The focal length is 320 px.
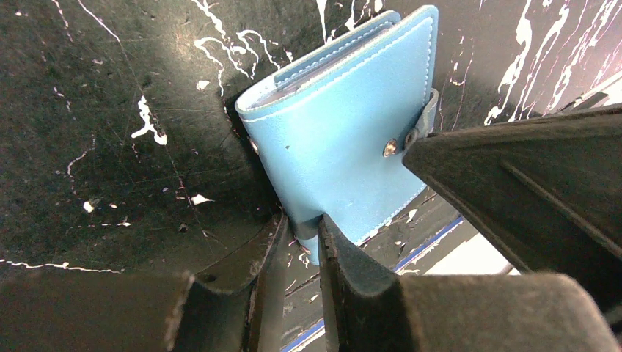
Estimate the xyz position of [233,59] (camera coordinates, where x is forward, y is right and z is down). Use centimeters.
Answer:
(9.7, -2.2, -3.7)

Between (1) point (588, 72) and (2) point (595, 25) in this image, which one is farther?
(1) point (588, 72)

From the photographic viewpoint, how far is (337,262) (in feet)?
0.283

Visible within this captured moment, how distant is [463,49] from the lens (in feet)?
0.538

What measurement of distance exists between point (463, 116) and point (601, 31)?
0.178 metres

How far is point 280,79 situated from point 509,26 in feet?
0.501

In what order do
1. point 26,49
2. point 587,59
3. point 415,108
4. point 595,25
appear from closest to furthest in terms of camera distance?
1. point 26,49
2. point 415,108
3. point 595,25
4. point 587,59

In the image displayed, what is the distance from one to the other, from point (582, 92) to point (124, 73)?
0.413 m

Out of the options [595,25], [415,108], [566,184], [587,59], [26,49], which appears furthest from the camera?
[587,59]

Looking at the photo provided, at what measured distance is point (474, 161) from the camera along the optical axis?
0.114 meters

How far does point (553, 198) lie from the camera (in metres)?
0.098

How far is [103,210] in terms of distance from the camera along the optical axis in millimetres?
98

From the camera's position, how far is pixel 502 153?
0.352ft

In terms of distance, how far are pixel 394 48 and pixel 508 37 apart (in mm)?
124

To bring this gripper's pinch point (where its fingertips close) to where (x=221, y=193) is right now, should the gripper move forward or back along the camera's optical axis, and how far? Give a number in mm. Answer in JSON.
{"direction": "back", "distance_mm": 27}

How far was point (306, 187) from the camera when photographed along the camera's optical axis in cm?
12.2

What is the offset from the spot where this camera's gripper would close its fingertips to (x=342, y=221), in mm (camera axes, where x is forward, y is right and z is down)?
(1, 20, 2)

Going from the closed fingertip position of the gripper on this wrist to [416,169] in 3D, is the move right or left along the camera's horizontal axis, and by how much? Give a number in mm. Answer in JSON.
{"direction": "right", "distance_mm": 48}

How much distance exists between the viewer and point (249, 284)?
2.67 inches

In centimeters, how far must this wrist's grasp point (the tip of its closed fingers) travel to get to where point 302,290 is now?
7.9

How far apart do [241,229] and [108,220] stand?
0.052m

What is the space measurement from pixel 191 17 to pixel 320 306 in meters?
0.208

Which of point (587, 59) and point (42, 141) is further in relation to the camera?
point (587, 59)

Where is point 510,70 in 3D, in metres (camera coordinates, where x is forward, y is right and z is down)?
(0.207, 0.135, -0.072)

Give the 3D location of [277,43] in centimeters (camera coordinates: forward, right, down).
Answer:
(10.3, -0.9, -4.4)

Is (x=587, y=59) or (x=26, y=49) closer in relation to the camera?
(x=26, y=49)

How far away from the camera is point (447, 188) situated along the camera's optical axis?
123mm
